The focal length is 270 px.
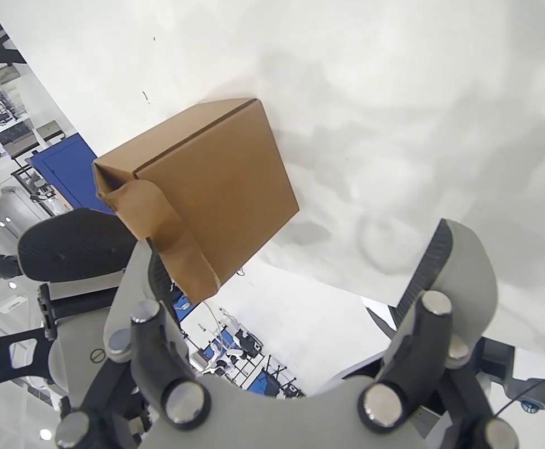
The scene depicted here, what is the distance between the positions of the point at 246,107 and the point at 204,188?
51mm

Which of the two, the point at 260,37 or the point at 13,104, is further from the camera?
the point at 13,104

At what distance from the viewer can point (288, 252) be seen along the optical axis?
24.5 centimetres

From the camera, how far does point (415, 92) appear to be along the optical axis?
0.094 m

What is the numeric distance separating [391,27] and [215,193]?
3.94 inches

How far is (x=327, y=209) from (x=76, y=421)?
0.487 ft

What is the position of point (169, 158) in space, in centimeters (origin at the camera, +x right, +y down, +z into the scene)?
(-4.6, -3.0, 12.2)

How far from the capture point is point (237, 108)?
14.5 centimetres

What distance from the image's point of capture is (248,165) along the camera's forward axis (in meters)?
0.149

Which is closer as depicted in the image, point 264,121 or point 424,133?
point 424,133

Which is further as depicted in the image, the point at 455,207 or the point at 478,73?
the point at 455,207

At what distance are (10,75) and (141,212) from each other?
607.2 cm

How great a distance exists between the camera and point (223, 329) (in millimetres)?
4230

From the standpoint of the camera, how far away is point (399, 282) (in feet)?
0.547

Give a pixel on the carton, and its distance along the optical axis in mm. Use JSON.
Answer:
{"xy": [218, 174], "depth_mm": 139}

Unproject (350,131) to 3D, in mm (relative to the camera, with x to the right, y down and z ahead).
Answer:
(37, -43, 123)

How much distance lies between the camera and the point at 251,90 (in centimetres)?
14.9

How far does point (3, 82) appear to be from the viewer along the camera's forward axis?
3.910 m
